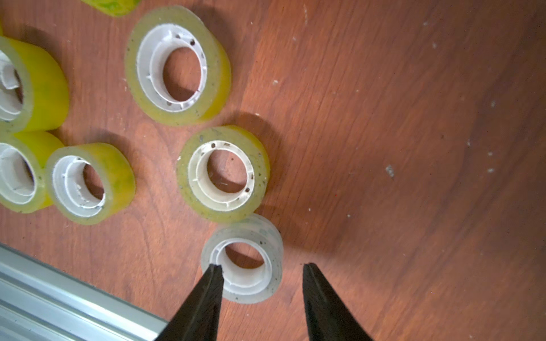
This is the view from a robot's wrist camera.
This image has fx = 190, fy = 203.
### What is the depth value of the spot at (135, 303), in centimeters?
Roughly 15 centimeters

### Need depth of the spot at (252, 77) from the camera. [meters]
Roughly 0.10 meters

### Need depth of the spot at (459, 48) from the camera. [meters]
Roughly 0.09 meters

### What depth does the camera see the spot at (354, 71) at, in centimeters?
Roughly 9 centimeters

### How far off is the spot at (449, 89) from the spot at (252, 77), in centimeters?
Roughly 10 centimeters

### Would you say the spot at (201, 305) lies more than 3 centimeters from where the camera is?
Yes

